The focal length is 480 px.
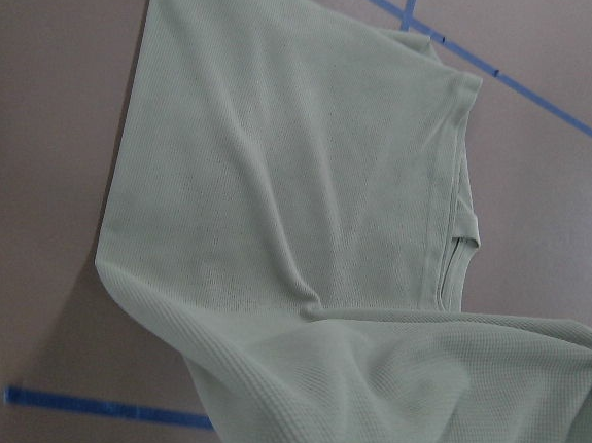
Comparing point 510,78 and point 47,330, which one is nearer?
point 47,330

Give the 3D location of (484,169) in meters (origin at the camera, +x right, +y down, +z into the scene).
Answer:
(0.199, -0.056, 0.507)

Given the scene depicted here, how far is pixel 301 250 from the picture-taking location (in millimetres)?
410

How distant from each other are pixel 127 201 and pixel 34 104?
0.09 meters

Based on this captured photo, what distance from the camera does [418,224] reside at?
18.28 inches

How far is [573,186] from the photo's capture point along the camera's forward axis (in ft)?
1.87

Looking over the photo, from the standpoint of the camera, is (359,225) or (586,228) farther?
(586,228)

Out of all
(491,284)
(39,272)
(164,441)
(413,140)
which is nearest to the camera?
(39,272)

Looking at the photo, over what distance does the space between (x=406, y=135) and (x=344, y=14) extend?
126 millimetres

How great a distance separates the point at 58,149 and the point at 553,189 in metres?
0.51

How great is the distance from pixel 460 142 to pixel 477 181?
0.04 m

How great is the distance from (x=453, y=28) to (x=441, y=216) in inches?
7.81

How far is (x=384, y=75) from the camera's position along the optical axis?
45.6cm

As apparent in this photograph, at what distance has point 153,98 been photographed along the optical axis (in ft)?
1.18

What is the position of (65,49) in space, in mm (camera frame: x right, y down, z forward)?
(-163, -122, 338)

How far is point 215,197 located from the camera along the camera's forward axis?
37.5cm

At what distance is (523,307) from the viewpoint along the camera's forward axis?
0.52 metres

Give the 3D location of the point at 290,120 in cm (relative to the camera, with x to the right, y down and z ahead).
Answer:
(-0.4, -8.7, 41.1)

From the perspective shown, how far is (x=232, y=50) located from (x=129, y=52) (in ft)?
0.26

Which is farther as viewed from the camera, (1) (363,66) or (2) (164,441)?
(1) (363,66)

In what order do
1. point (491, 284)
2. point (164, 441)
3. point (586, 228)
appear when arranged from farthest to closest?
point (586, 228), point (491, 284), point (164, 441)

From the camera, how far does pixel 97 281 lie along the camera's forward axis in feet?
1.11

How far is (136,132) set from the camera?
13.93 inches
